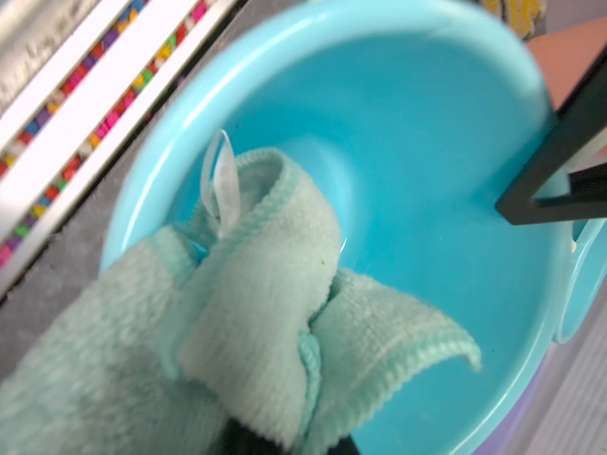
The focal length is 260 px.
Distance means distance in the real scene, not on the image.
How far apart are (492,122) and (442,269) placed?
0.088m

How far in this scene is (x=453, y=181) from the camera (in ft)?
0.482

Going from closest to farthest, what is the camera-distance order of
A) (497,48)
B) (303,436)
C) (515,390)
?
(303,436) < (497,48) < (515,390)

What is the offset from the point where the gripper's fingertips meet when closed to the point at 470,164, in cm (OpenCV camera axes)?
(8.5, -8.0, 4.0)

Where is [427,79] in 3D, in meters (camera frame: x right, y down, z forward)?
(0.051, -0.057, 0.107)

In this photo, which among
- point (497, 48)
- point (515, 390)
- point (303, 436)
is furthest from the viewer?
point (515, 390)

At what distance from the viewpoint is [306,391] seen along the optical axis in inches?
2.55

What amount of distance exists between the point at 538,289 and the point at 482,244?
0.033 m

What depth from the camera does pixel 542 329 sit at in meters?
0.146

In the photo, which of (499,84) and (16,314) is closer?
(499,84)

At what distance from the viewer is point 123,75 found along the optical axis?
181 mm

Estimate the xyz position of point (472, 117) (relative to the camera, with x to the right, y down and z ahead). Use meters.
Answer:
(0.076, -0.046, 0.117)

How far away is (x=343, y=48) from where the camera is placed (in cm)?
8.1

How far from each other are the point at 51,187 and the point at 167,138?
183 mm

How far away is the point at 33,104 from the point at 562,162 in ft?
0.943

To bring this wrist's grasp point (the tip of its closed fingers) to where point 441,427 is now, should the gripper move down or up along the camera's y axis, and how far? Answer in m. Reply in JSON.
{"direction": "down", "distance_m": 0.059}

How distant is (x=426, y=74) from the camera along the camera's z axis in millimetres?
104

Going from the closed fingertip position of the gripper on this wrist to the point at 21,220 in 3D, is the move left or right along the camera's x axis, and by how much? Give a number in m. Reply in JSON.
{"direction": "left", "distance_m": 0.201}

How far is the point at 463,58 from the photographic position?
9.6 cm

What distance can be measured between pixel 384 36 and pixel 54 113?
0.709 feet

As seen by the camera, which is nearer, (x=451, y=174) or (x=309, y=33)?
(x=309, y=33)

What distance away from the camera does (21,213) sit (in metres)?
0.169

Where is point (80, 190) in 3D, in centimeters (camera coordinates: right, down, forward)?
(-16.7, -2.6, 18.4)

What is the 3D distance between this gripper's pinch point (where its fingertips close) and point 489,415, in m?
0.125

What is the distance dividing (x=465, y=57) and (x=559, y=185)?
6.4 cm

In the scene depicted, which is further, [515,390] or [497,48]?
[515,390]

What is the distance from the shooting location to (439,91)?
111 mm
